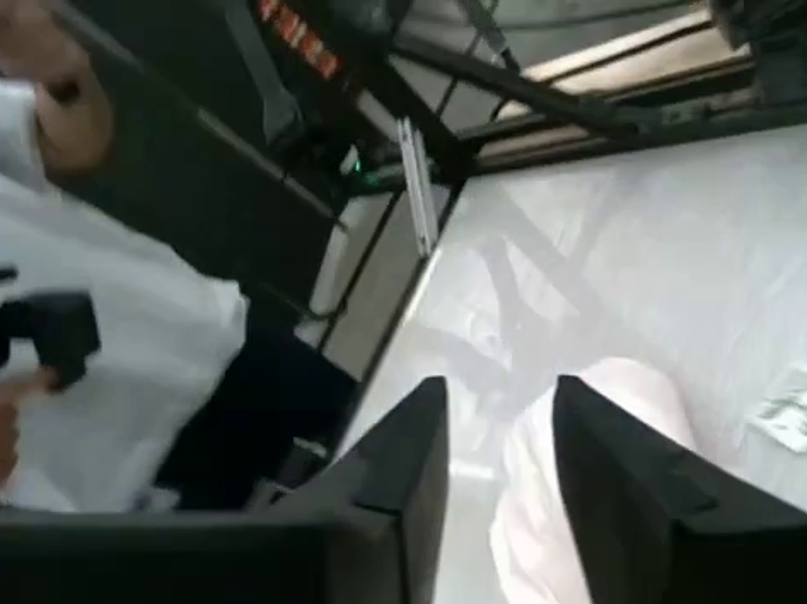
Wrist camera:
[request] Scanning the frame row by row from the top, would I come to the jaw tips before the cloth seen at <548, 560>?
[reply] Yes
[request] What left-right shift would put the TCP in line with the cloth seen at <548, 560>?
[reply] 5.6 centimetres right
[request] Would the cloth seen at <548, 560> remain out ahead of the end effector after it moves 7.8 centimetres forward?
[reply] Yes
